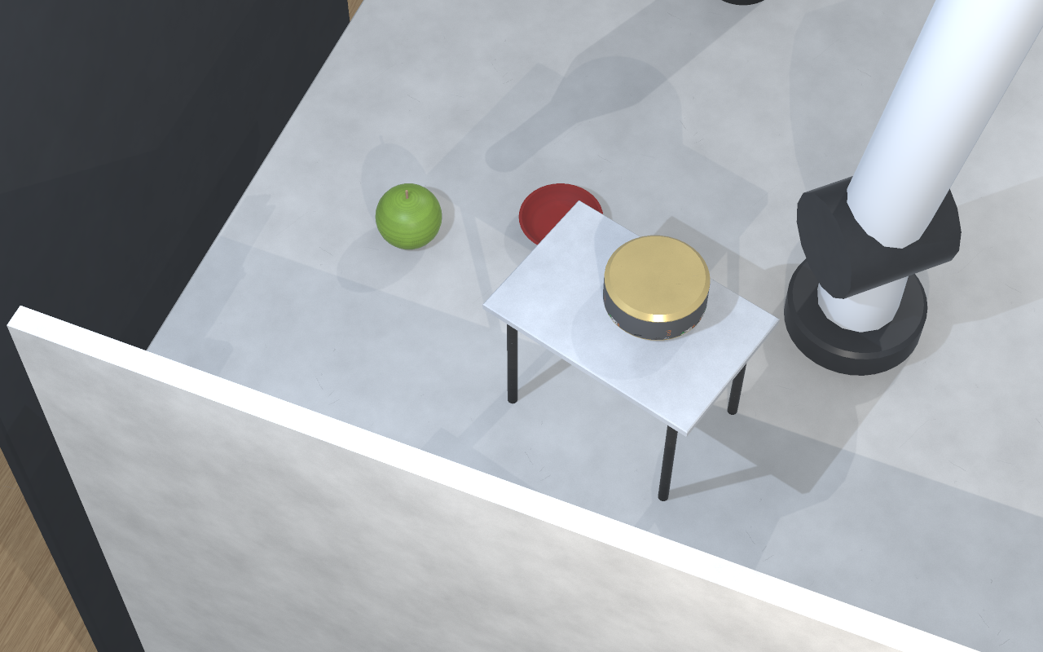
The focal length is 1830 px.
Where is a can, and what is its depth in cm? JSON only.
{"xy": [656, 288], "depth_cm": 145.5}
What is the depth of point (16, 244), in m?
1.72
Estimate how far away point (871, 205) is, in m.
1.46
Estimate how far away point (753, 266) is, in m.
1.69
